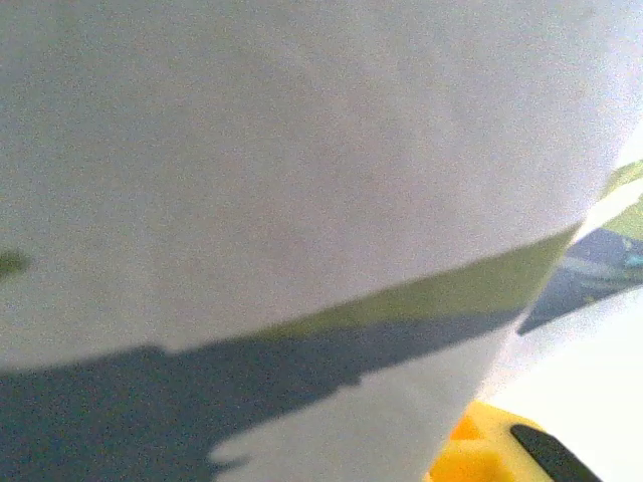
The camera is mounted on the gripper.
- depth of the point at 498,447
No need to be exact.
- 6 centimetres.
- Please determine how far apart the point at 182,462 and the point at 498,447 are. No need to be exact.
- 5 centimetres.
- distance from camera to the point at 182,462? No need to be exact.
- 6 centimetres.
